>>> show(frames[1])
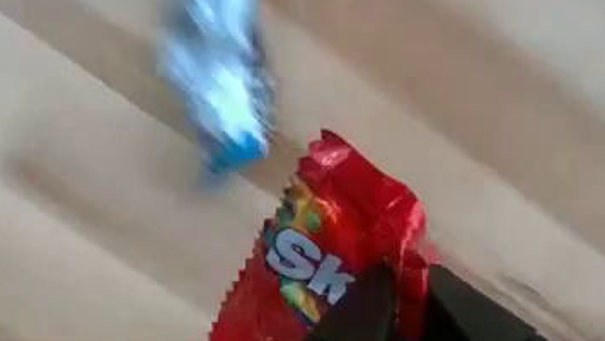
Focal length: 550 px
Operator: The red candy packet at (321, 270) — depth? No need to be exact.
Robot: ~11 centimetres
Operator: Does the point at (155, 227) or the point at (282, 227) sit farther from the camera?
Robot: The point at (155, 227)
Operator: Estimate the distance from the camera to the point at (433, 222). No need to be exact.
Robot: ~17 centimetres
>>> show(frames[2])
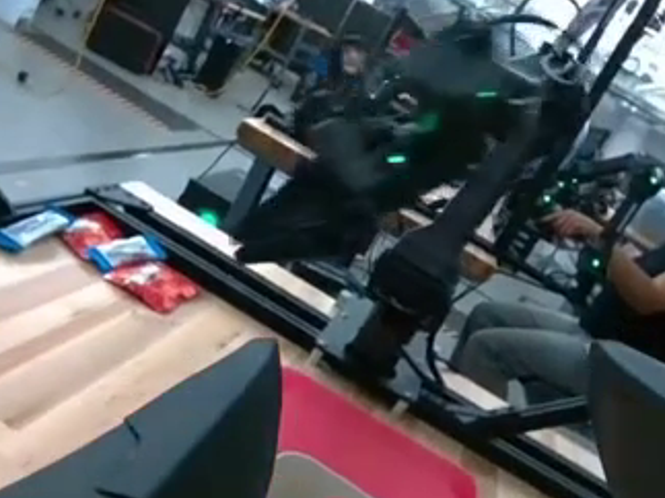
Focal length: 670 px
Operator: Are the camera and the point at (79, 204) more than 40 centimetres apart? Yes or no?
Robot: Yes
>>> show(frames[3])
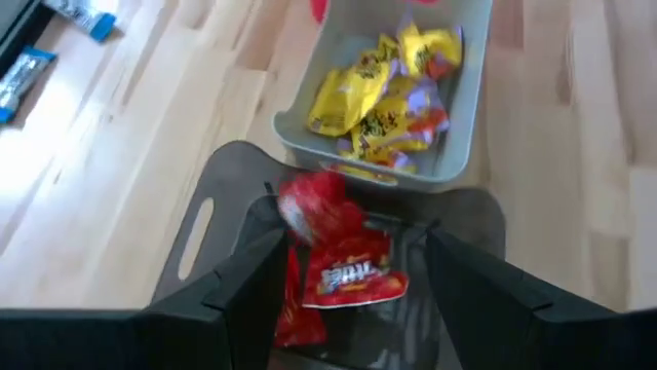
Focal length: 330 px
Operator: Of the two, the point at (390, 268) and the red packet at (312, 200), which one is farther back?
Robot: The point at (390, 268)
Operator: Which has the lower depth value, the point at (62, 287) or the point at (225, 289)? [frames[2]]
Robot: The point at (62, 287)
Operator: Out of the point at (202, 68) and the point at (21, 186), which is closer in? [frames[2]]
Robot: The point at (21, 186)
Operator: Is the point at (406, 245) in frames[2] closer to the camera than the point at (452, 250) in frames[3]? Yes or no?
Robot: No
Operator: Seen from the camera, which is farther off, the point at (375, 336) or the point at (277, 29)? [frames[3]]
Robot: The point at (277, 29)
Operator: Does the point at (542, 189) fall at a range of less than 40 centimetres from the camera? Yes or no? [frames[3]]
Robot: Yes
